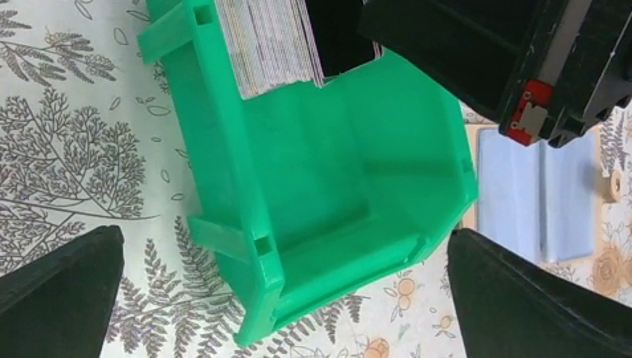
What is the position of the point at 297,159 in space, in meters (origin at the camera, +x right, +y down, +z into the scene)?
(-0.011, -0.011, 0.314)

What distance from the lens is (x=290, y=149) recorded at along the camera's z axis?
1.022ft

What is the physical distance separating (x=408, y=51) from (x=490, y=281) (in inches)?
4.52

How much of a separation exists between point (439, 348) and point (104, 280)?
0.286 metres

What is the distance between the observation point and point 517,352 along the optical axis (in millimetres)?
108

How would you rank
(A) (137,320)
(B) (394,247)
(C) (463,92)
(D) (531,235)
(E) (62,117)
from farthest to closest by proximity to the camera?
(D) (531,235), (B) (394,247), (A) (137,320), (E) (62,117), (C) (463,92)

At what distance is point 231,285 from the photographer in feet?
0.955

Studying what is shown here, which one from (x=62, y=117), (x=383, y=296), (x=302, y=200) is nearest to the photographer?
(x=62, y=117)

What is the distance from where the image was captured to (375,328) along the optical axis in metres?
0.346

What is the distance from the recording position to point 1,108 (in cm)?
23.7

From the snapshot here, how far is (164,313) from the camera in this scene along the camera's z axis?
10.95 inches

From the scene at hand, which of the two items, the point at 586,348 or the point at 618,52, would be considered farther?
the point at 618,52

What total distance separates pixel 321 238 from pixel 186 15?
156 mm

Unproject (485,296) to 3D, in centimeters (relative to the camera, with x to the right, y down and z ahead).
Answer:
(3.6, 2.5, 12.4)

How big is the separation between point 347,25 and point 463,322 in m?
0.141

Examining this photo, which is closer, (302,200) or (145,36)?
(145,36)

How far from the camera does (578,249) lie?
438 mm

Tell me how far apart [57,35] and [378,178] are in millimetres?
185

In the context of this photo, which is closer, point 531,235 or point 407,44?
point 407,44

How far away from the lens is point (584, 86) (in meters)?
0.153

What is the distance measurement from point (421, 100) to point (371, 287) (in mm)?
118

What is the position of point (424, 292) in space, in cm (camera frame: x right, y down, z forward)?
(6.8, 7.2, 36.6)

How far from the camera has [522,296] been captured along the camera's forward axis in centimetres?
10.4
